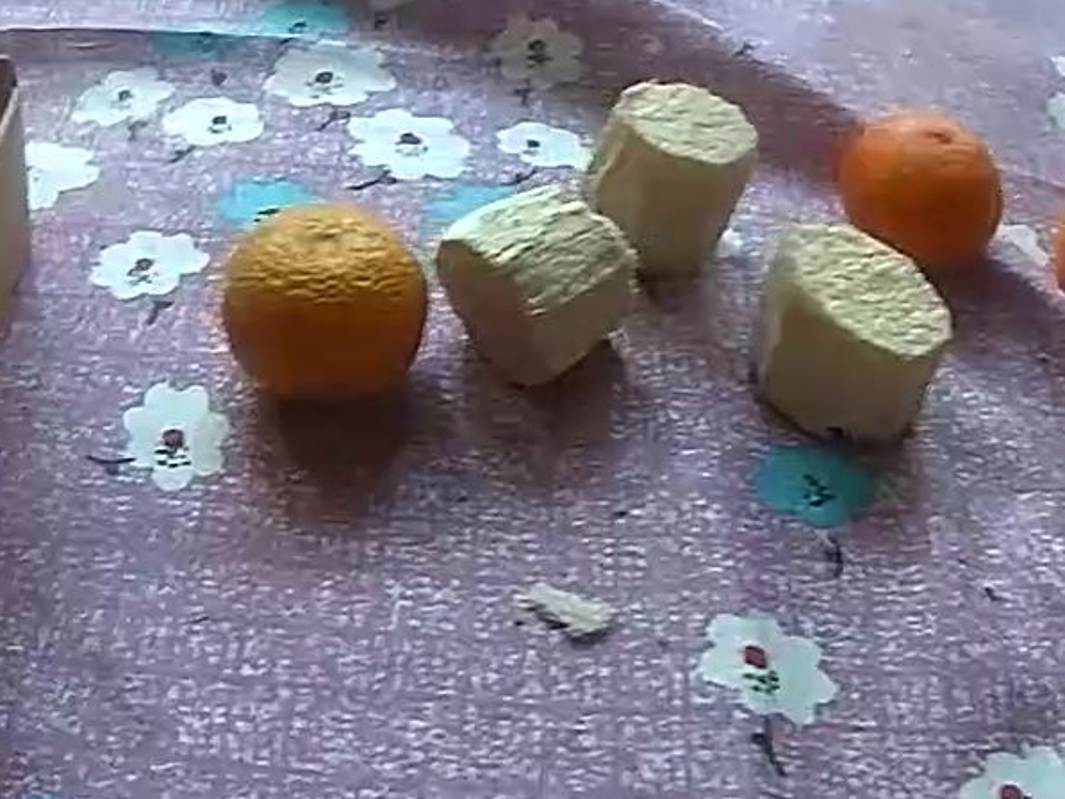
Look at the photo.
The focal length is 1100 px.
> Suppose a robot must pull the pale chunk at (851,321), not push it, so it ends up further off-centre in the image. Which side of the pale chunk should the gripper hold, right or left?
right
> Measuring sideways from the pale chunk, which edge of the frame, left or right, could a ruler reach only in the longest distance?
left
